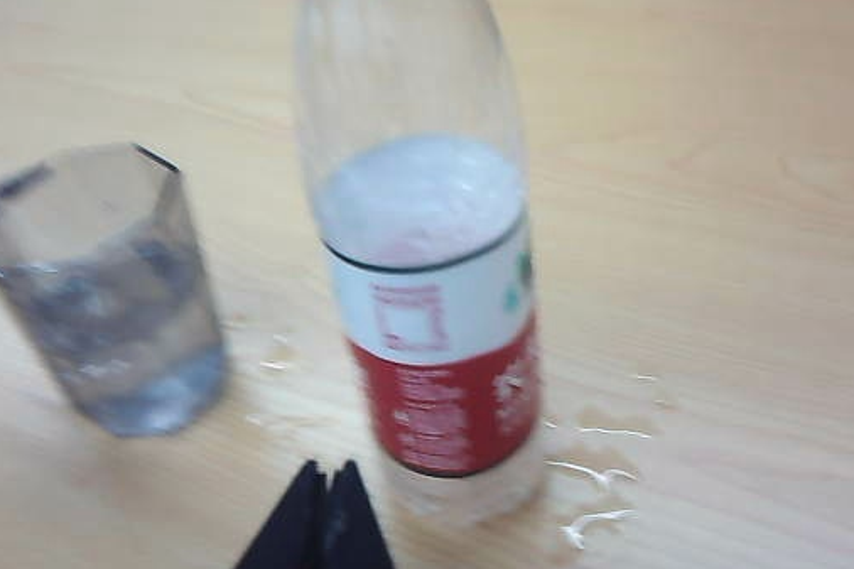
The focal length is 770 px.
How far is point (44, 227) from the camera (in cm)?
32.1
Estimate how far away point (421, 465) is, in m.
0.255
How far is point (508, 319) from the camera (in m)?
0.224
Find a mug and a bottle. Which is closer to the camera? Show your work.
Mug: at (100, 292), depth ≈ 28.0 cm
Bottle: at (422, 230), depth ≈ 19.8 cm
Comparison: 19.8 < 28.0
Answer: bottle
